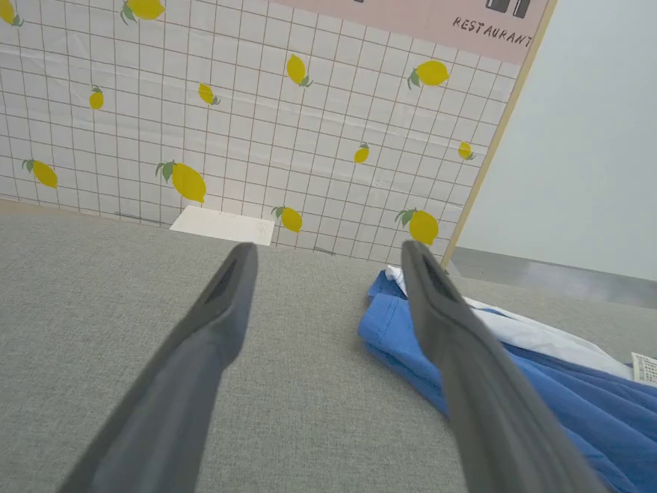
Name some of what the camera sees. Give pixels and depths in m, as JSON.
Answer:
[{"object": "plain white panel", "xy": [646, 122], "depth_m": 0.986}, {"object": "lemon-print wall", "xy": [175, 122], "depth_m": 0.777}]

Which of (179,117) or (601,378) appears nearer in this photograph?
(601,378)

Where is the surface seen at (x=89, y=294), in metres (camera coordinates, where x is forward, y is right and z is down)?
(0.274, -0.186, 0.037)

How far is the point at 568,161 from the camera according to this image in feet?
3.395

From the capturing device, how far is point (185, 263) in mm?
338

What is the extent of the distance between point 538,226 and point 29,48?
4.562 feet

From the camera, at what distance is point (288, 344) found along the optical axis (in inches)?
10.79

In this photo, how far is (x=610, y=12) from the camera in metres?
0.841

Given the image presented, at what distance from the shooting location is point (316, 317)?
0.309 meters

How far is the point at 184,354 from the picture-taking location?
0.233ft

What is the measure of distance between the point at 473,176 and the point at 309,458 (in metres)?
0.811

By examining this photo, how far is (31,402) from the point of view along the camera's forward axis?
0.195m

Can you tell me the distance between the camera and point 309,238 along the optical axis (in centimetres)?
94.2

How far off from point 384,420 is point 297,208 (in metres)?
0.701

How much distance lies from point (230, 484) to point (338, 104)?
73.6 centimetres

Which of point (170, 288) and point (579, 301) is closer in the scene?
point (170, 288)

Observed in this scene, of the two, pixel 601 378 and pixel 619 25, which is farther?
pixel 619 25

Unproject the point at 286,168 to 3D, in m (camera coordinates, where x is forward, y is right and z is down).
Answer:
(0.845, -0.100, -0.186)
